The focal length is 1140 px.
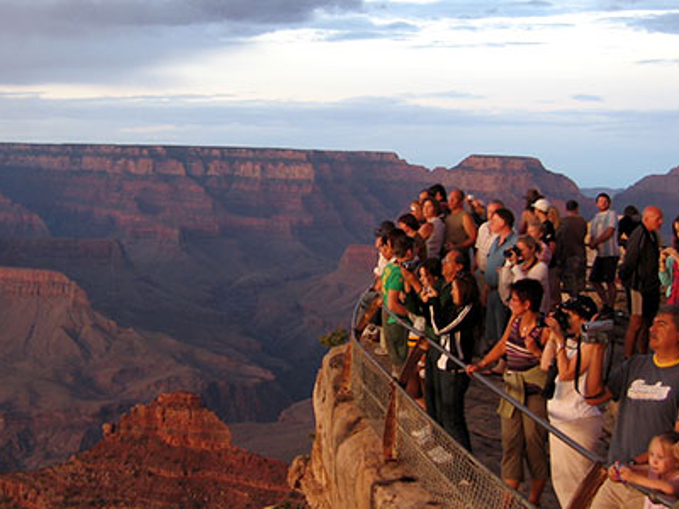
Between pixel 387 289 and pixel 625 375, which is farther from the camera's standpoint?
pixel 387 289

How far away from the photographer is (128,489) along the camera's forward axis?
1449 inches

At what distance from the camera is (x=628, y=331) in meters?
11.7

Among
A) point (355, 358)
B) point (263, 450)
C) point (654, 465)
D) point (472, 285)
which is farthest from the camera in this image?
point (263, 450)

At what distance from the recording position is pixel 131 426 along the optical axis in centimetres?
4294

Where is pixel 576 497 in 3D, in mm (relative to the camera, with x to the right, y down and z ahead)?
(1399, 1441, 6819)

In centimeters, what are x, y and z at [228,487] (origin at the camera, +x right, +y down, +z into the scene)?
(-374, 785, 3829)

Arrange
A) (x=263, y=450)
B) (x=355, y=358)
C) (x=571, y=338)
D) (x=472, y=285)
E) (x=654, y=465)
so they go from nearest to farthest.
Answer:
(x=654, y=465) → (x=571, y=338) → (x=472, y=285) → (x=355, y=358) → (x=263, y=450)

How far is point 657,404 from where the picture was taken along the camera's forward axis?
671 cm

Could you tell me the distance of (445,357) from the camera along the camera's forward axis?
9.40m

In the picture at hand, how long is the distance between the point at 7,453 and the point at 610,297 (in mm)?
67838

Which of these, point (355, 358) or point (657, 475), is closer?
point (657, 475)

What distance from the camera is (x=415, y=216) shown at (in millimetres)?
14339

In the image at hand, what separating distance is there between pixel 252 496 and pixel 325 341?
54.3ft

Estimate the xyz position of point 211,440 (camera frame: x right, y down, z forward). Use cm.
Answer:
(-471, 684, 4188)

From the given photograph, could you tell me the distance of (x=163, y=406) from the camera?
43111 mm

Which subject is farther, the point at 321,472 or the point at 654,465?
the point at 321,472

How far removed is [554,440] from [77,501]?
96.9 ft

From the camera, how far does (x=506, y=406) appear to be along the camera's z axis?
8297 millimetres

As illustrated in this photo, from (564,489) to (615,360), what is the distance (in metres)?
5.76

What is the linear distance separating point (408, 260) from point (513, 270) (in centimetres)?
104

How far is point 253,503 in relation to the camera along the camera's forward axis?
118 feet

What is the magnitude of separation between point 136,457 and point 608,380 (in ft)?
114
